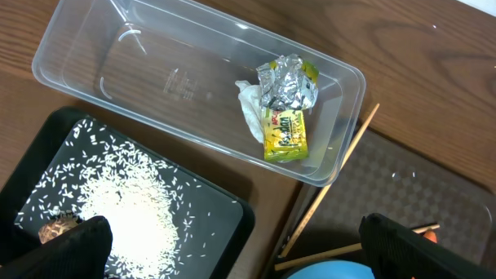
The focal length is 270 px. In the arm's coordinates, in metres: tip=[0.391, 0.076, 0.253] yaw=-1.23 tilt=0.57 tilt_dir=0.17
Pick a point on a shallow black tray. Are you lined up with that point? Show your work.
Shallow black tray: at (3, 241)
Spot straight below the gripper: (214, 181)
Error right in the image ≈ -0.249 m
Error up in the image ≈ -0.072 m
Image right, in the arm's axes = (cos(yaw), sin(yaw)) = (cos(-1.23), sin(-1.23)) = (0.334, -0.942)
Image up, in the arm's axes = (-sin(yaw), cos(yaw)) = (0.942, 0.334)
Move = error right * image right + error up * image up = -0.249 * (0.334, -0.942) + (-0.072) * (0.942, 0.334) = (-0.151, 0.211) m
Target = tip + move = (0.391, 0.076) + (-0.151, 0.211) = (0.240, 0.287) m
Distance to move = sqrt((-0.151)^2 + 0.211^2) = 0.259 m
Lined up (within 0.02 m)? 0.259 >= 0.02, so no
